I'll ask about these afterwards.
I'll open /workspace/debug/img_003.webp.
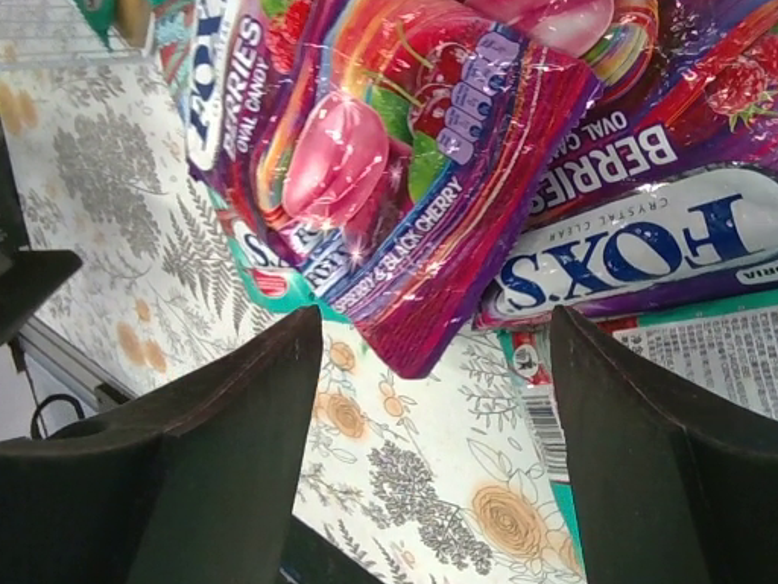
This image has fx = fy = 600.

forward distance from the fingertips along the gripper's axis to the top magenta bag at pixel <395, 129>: 6.2 cm
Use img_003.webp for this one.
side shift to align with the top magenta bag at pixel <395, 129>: 1.2 cm left
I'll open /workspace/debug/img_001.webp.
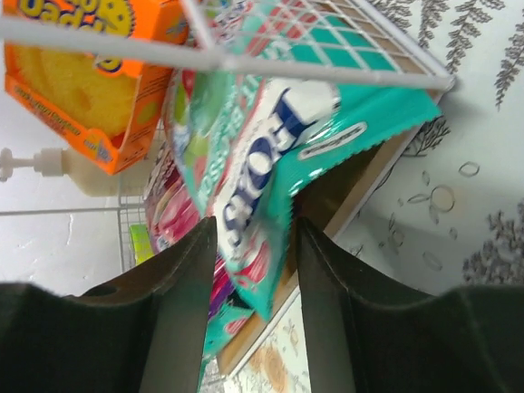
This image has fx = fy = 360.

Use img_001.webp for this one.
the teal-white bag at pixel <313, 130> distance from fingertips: 4.9 cm
